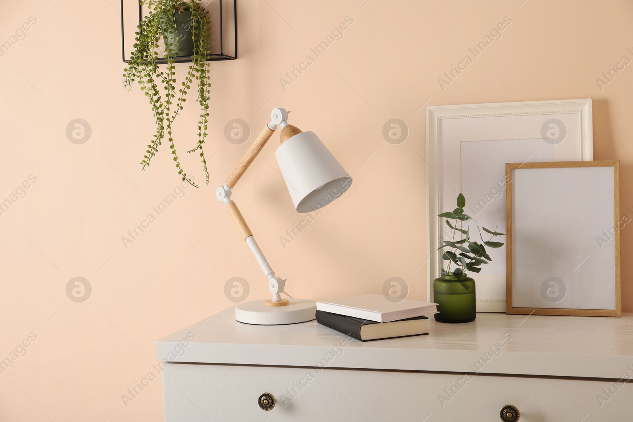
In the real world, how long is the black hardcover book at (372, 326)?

0.20 m

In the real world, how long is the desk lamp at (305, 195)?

0.41 m

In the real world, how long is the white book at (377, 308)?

0.22 m

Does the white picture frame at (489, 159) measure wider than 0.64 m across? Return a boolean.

False

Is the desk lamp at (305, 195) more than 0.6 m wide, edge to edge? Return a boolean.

False

